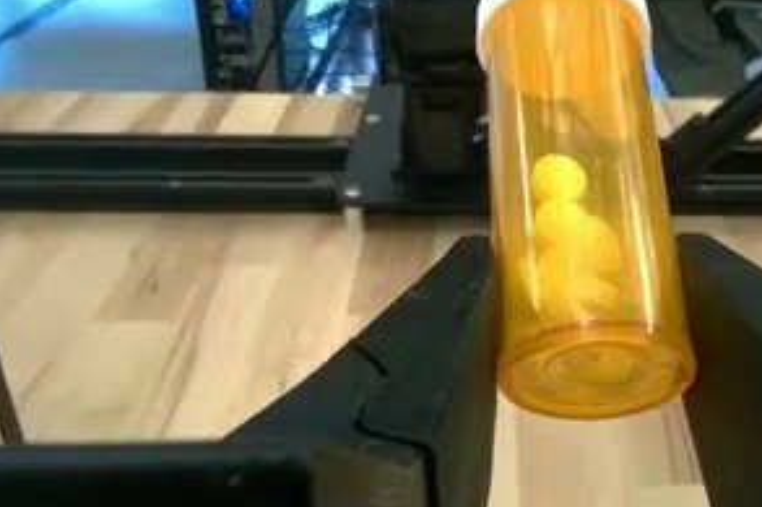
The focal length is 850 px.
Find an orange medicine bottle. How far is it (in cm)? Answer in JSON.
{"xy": [594, 341], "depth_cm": 8.9}
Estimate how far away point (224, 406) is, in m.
0.385
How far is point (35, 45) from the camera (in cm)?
289.5
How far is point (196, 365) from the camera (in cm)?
40.7
